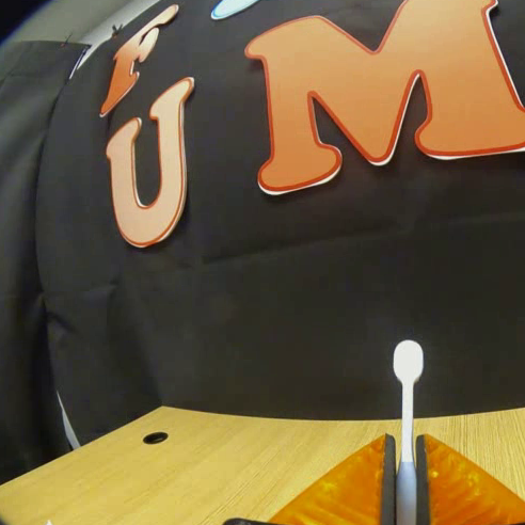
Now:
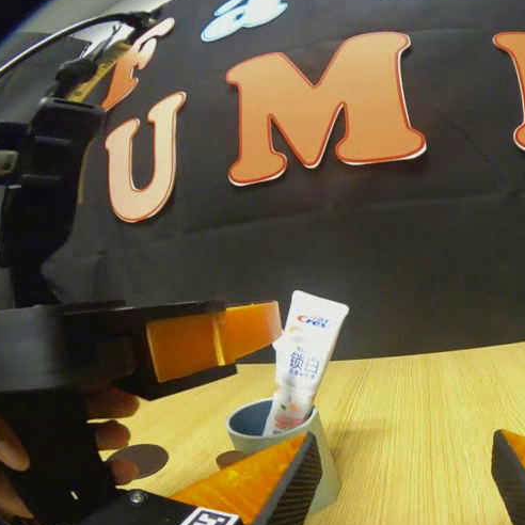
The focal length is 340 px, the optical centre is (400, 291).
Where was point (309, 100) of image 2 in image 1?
[369, 71]
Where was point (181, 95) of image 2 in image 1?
[189, 81]
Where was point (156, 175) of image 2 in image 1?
[163, 186]
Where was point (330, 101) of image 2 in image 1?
[399, 71]
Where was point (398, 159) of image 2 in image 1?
[510, 151]
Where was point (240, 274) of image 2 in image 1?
[284, 316]
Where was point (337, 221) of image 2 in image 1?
[424, 242]
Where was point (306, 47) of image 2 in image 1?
[354, 8]
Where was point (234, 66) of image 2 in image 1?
[255, 38]
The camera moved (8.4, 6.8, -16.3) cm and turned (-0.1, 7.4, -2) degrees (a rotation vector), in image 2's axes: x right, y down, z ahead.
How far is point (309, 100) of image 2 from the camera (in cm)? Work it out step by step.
Same point in image 1: (369, 71)
Lens distortion: too large to triangulate
Depth by eye ≈ 48.0 cm
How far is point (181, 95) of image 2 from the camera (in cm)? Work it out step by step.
Same point in image 1: (189, 81)
Lens distortion: too large to triangulate
Depth by eye ≈ 48.0 cm
